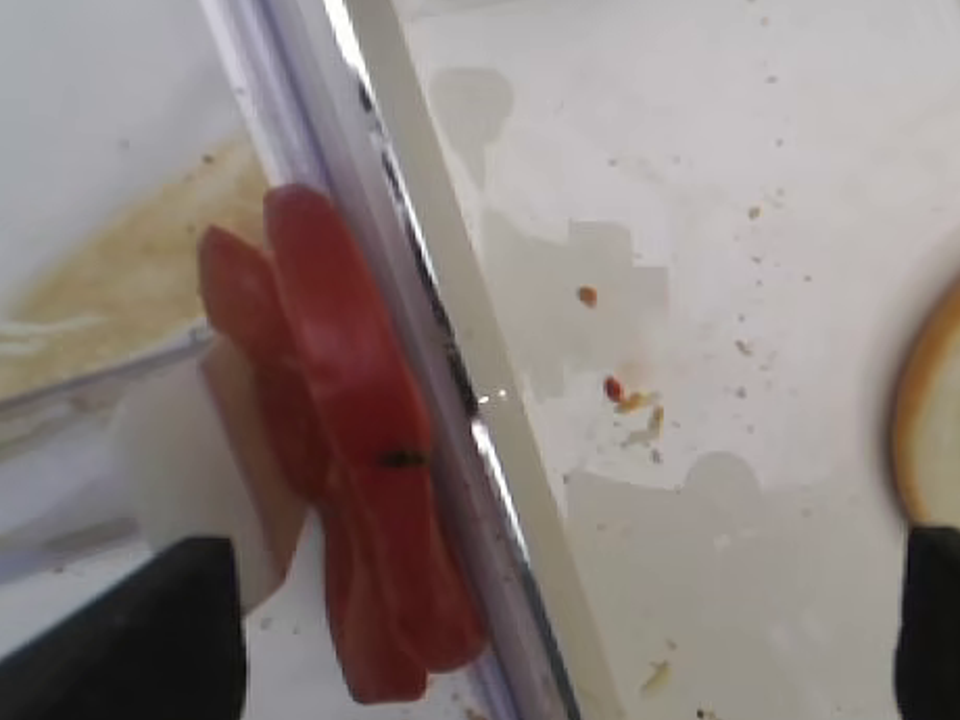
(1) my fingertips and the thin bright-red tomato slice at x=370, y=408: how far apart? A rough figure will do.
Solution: 5 centimetres.
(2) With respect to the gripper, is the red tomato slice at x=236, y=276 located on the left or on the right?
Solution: Left.
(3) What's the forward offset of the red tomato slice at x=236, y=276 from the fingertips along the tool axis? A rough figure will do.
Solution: 6 centimetres.
